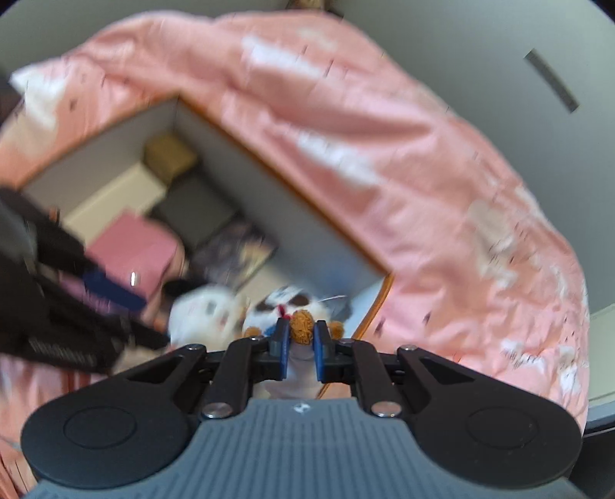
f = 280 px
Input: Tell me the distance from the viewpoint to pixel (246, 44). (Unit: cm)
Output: Looks like 39.5cm.
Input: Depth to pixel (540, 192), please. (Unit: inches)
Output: The camera is 52.7in from pixel (540, 192).
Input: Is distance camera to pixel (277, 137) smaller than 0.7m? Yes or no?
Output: yes
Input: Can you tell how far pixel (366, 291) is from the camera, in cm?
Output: The depth is 28.3cm.
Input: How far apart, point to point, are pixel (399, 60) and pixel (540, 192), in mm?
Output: 1225mm
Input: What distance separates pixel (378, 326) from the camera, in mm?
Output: Maybe 330mm.
